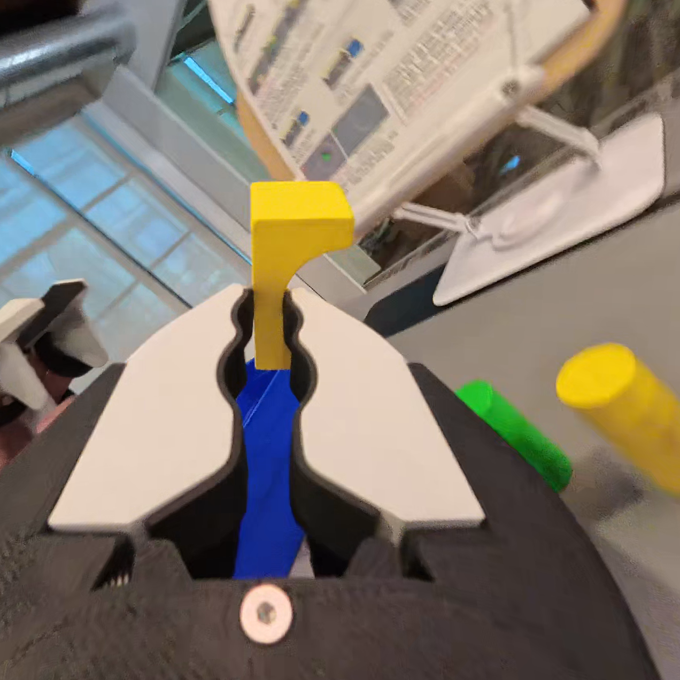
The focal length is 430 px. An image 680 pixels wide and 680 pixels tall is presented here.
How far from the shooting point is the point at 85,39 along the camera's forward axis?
2523 millimetres

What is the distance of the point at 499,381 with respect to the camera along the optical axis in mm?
343

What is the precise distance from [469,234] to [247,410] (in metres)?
0.379

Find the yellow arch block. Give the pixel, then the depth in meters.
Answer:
[285,250], 0.124 meters

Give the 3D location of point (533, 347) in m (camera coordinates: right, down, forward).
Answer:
(0.135, 0.002, 0.342)

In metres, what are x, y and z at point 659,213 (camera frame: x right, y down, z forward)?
(0.221, -0.094, 0.343)

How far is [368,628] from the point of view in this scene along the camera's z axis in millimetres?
53

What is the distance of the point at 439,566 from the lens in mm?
64

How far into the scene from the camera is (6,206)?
2.642 m

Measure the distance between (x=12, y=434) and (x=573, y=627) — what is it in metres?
0.329

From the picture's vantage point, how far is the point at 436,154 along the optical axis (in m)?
0.360

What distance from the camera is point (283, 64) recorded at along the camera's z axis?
16.82 inches

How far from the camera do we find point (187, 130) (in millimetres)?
3157
